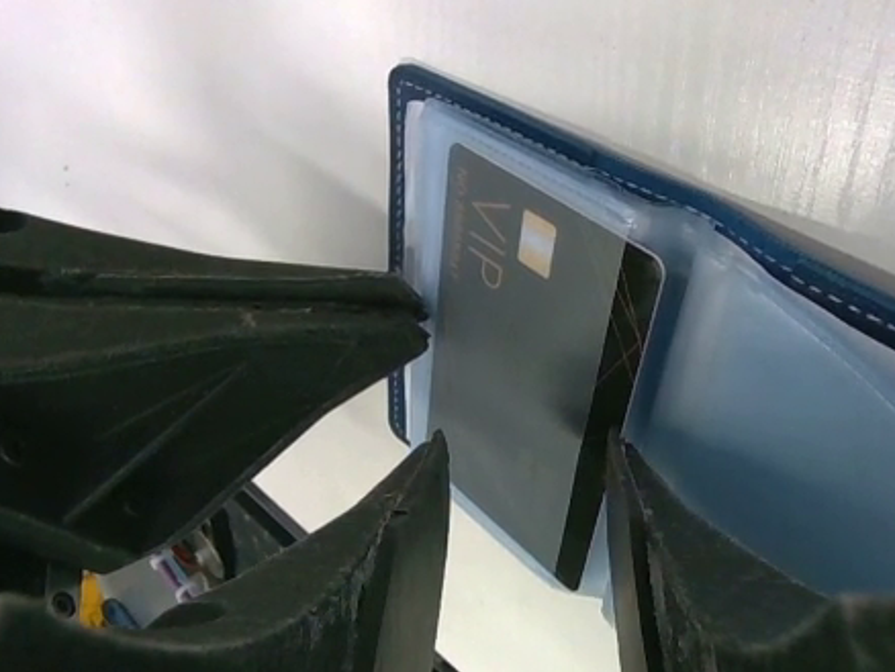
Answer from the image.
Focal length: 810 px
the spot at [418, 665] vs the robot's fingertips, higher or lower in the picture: Lower.
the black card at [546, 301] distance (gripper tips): 3.0 cm.
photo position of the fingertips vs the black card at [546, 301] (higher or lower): Lower.
